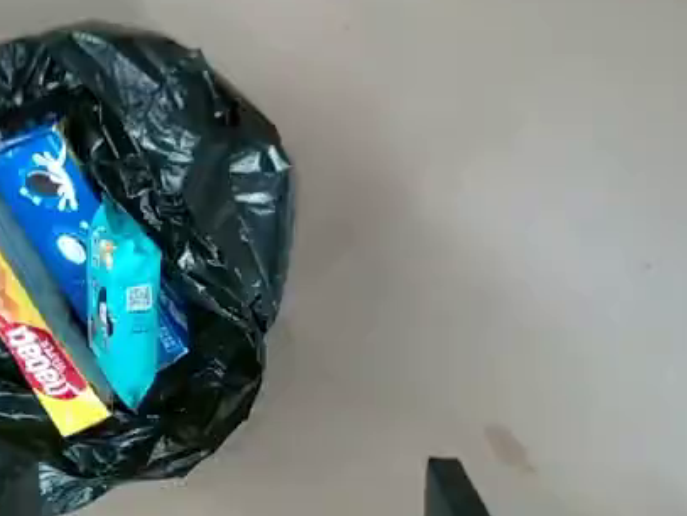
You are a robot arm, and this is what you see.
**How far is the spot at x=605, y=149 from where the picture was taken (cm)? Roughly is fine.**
49 centimetres

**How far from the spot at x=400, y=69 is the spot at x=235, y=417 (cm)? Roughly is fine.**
26 centimetres

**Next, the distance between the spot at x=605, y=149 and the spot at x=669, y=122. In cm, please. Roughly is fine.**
5 centimetres

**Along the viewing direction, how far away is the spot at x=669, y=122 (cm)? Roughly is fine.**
49 centimetres

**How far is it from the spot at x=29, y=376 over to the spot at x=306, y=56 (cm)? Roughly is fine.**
28 centimetres

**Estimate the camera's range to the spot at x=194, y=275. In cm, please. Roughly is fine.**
40 centimetres

